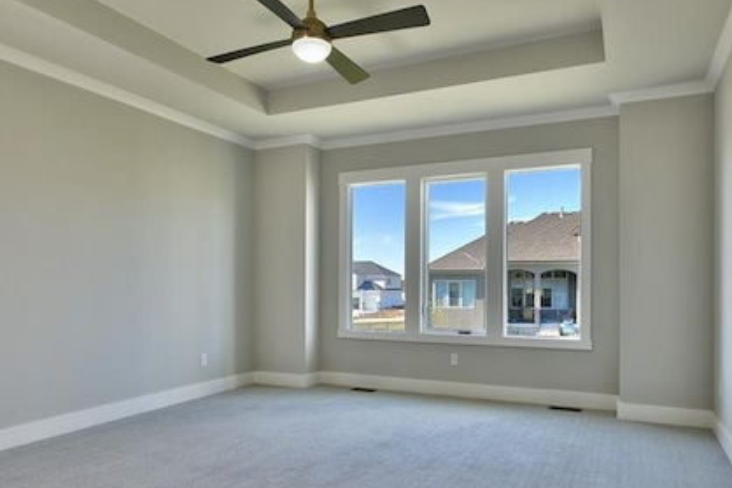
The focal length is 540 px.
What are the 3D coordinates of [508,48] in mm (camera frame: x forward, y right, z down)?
(4208, 1108, -1504)

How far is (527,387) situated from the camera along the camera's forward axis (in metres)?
4.98

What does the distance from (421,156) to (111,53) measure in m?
2.97

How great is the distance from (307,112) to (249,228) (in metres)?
1.65

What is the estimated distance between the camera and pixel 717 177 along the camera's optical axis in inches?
155

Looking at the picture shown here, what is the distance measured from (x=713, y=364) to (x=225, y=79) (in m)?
4.61

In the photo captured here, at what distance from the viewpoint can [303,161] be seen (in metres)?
6.01

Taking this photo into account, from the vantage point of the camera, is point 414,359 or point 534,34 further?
point 414,359

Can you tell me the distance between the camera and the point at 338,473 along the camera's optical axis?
10.4 feet

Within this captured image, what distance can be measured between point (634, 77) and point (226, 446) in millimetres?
4094

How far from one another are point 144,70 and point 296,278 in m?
2.57

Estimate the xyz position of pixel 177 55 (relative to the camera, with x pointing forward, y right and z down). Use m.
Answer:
(4.34, -1.45, -1.45)

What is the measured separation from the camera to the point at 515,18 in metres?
3.79

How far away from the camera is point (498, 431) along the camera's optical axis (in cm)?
401

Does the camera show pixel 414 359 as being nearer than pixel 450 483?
No

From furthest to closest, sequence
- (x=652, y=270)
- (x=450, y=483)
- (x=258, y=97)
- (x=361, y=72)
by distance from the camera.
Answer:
(x=258, y=97), (x=652, y=270), (x=361, y=72), (x=450, y=483)

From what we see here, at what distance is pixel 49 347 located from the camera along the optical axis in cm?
408

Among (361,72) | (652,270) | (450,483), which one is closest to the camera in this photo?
(450,483)

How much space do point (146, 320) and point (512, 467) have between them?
338 cm

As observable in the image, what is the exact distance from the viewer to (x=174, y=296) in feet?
16.9

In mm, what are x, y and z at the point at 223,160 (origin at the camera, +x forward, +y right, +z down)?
(5861, -1502, -878)

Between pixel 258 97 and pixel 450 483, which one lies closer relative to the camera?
pixel 450 483

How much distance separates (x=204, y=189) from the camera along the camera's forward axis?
5598 mm
